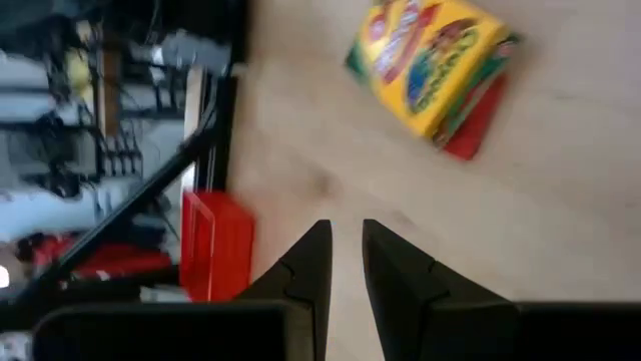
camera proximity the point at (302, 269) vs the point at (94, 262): The point at (302, 269)
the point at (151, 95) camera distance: 1.67 m
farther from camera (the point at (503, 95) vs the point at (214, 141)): The point at (214, 141)
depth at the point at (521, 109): 0.17 m
